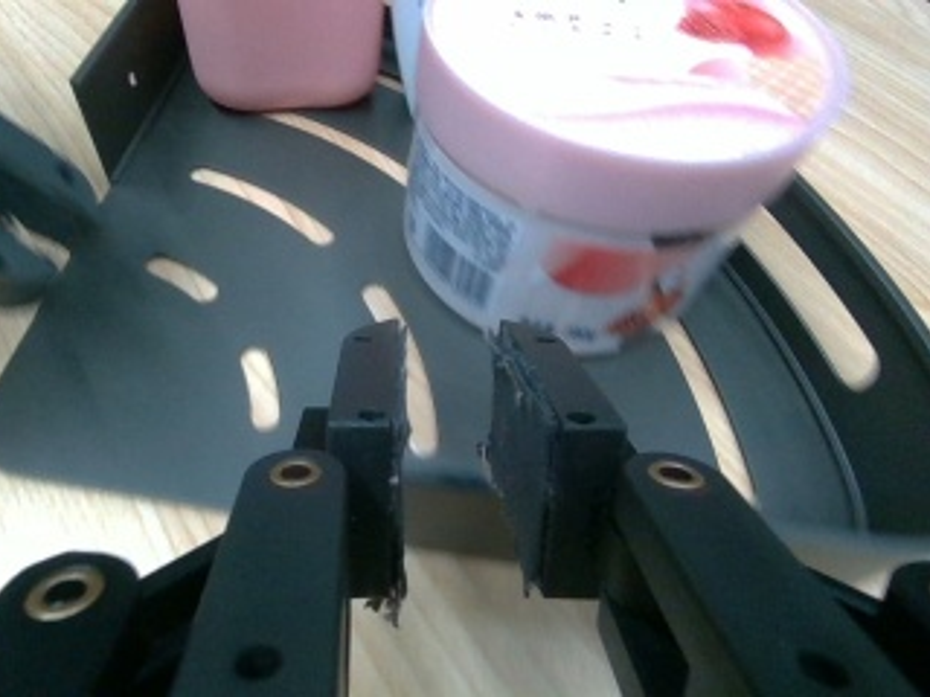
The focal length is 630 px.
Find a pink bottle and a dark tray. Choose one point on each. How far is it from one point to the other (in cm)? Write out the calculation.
Pink bottle: at (280, 50), depth: about 20.2 cm
Dark tray: at (114, 413), depth: about 15.9 cm
Gap across the image: about 11.8 cm
Depth gap = 20.2 - 15.9 = 4.3 cm
Distance = sqrt(gap across the image^2 + depth gap^2) = sqrt(11.8^2 + 4.3^2) = 12.6 cm
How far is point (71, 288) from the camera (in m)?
0.18
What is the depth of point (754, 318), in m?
0.19
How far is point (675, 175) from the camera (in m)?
0.12
